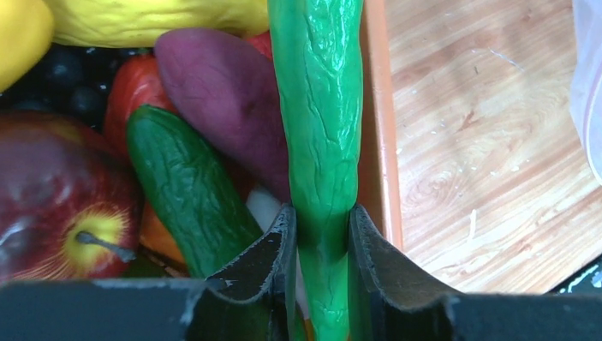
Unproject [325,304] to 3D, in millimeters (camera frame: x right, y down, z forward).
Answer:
(10, 54, 149)

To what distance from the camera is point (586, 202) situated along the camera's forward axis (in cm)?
36.1

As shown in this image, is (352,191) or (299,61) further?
(352,191)

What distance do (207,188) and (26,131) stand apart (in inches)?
2.50

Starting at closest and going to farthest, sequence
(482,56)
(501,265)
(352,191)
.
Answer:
(352,191) → (482,56) → (501,265)

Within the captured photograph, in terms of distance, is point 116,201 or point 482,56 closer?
point 116,201

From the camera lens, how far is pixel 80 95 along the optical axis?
0.608 feet

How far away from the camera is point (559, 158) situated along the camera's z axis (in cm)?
35.0

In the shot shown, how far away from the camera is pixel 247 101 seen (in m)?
0.149

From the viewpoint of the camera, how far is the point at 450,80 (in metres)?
0.321

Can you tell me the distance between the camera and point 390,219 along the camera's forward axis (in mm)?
143

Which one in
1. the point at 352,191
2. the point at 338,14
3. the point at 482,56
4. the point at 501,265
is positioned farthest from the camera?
the point at 501,265

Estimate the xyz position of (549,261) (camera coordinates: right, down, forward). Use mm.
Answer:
(256, 94, 361)

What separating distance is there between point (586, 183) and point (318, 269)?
363 millimetres

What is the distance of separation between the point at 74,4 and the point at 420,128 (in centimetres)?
26.1

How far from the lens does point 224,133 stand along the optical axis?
0.503ft

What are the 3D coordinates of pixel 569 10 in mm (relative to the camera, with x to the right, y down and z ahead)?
(259, -154, 334)

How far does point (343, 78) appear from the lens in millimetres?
107

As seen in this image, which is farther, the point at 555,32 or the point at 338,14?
the point at 555,32

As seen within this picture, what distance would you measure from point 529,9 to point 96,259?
389 millimetres

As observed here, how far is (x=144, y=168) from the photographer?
0.493 ft

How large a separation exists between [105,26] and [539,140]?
36.7 centimetres

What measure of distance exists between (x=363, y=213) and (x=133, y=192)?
0.305 ft
